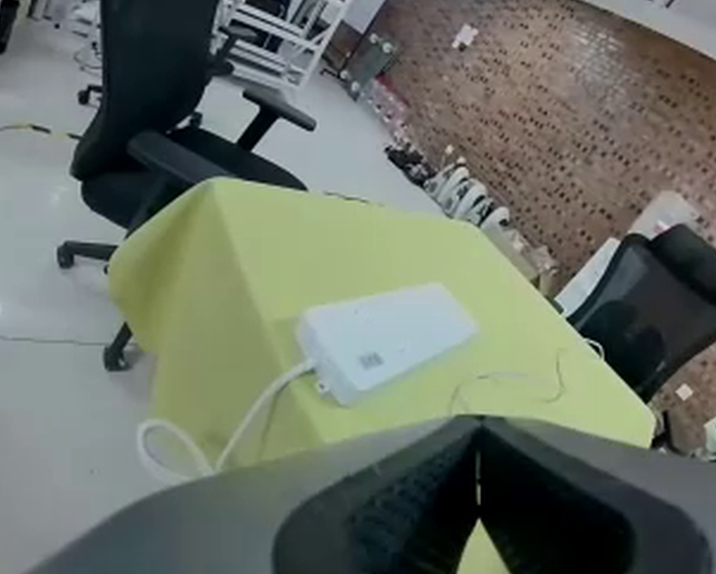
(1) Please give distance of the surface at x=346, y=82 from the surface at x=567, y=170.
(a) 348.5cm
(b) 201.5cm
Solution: a
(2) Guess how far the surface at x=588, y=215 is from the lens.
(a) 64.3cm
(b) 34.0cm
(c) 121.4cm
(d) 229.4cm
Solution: d
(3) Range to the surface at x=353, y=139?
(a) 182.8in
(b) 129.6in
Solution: b
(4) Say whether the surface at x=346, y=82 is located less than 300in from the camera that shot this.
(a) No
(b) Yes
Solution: b
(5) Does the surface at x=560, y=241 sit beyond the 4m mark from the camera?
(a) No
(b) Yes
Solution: a
